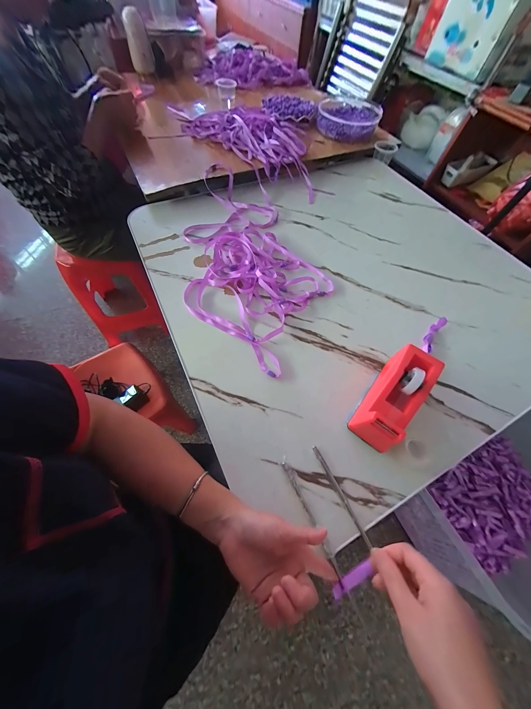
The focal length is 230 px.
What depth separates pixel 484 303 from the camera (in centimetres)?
48.6

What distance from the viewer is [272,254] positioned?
532 mm

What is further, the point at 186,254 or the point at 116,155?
the point at 116,155

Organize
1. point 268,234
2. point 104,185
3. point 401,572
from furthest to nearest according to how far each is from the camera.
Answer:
1. point 104,185
2. point 268,234
3. point 401,572

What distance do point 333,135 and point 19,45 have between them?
82.5 centimetres

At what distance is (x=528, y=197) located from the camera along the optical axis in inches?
39.72

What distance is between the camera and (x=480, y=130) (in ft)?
3.78

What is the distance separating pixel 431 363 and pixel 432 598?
0.856ft

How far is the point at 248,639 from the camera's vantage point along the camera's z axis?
74.4cm

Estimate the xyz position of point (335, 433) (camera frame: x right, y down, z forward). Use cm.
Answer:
(10.4, 11.8, 34.5)

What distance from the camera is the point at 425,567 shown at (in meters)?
0.22

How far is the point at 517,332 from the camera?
45.9 cm

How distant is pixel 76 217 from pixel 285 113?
2.463 ft

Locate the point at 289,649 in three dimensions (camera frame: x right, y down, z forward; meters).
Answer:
(0.077, 0.946, 0.740)

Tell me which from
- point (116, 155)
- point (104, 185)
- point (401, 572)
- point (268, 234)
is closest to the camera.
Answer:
point (401, 572)

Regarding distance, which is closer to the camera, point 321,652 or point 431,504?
point 431,504

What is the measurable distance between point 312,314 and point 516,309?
0.45 m

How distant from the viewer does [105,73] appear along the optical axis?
25.78 inches

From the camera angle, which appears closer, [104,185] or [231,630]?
[104,185]

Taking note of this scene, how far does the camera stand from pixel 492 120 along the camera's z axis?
3.642 ft

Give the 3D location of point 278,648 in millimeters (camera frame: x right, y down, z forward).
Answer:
(42, 936, 736)

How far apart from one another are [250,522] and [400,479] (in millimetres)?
212

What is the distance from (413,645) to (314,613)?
867 mm
